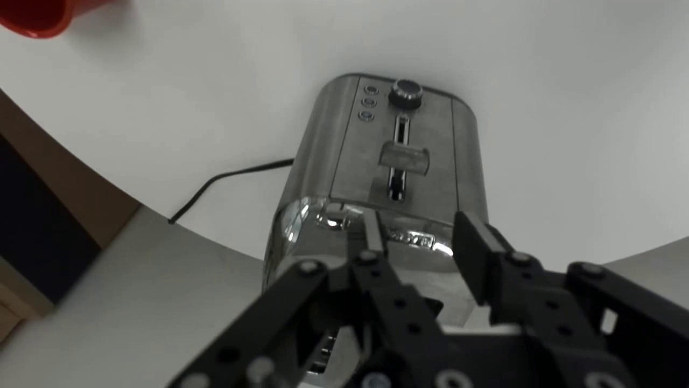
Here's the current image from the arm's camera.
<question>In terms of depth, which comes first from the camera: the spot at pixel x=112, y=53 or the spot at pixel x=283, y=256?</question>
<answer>The spot at pixel x=283, y=256 is closer.</answer>
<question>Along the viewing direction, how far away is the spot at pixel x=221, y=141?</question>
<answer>That's 427 millimeters.</answer>
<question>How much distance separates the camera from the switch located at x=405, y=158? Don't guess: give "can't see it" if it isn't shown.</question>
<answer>Roughly 238 millimeters.</answer>
